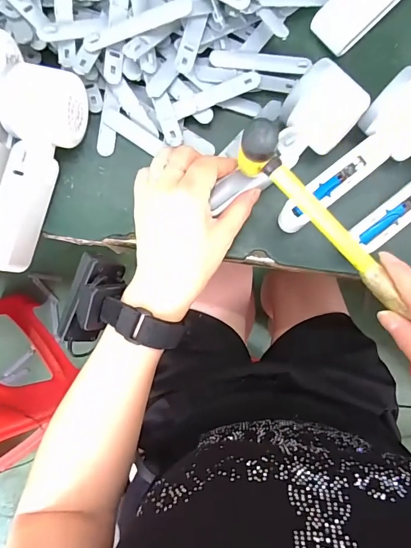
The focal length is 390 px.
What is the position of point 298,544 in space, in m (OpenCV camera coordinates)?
(0.047, 0.137, 0.189)

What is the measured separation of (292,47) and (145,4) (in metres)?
0.139

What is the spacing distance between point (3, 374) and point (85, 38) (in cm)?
96.9

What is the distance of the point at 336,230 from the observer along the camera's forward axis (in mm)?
276

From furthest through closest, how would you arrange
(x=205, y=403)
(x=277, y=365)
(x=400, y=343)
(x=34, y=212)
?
(x=277, y=365), (x=205, y=403), (x=34, y=212), (x=400, y=343)

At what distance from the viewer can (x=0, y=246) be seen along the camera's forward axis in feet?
1.033

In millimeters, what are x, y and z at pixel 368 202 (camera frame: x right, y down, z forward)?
(150, -64, 354)

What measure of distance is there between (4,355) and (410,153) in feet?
3.539

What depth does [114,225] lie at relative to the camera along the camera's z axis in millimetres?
352

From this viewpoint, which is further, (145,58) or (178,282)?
(145,58)

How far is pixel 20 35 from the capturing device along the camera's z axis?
0.353 metres

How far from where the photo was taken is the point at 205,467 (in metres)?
0.232

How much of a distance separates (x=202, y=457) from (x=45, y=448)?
137 millimetres

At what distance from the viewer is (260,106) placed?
363 millimetres

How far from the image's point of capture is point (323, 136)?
335mm

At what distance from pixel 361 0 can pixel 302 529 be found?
0.422 meters

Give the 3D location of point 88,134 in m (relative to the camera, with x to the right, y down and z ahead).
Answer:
(-0.105, -0.125, 0.361)

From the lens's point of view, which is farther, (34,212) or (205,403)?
(205,403)

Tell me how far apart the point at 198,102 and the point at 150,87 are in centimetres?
4.4

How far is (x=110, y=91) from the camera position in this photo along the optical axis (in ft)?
1.187

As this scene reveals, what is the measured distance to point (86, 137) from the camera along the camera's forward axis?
0.361 metres

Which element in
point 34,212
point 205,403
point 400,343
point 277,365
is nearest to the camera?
point 400,343

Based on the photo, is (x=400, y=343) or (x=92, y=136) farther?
(x=92, y=136)
